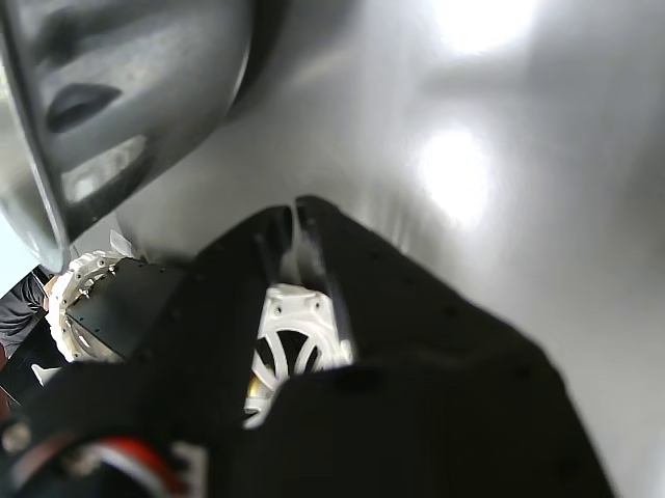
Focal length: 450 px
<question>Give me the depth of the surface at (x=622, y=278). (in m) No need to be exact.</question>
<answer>0.12</answer>
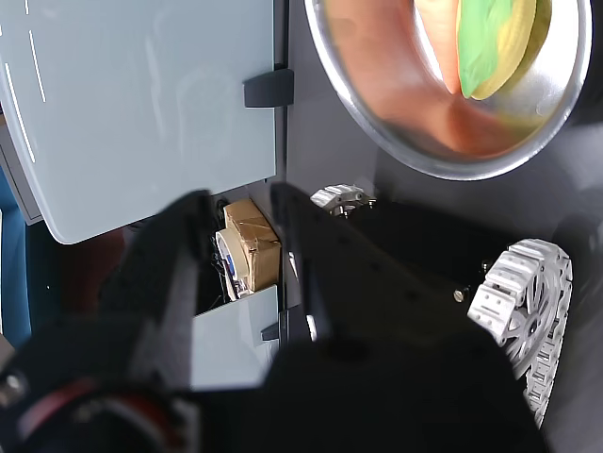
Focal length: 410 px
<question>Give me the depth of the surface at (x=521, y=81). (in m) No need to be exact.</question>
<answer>0.23</answer>
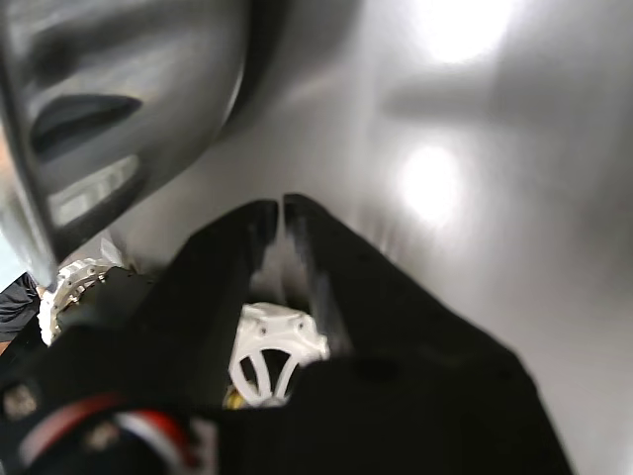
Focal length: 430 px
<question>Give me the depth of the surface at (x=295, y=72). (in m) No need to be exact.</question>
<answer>0.15</answer>
